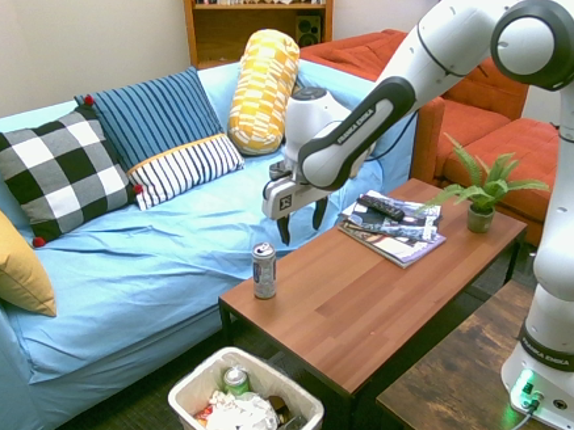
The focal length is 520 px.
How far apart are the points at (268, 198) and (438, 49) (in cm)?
44.6
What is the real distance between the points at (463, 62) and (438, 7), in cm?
8.5
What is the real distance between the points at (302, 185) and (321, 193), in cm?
7.5
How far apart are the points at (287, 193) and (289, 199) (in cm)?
1.8
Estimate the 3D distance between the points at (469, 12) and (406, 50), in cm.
11.0
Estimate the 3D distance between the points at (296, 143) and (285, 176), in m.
0.079
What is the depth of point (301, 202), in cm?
110.7
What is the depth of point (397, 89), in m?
0.794
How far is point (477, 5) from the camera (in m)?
0.712
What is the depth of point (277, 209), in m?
1.066
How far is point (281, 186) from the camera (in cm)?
104.2
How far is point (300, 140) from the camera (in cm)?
99.1
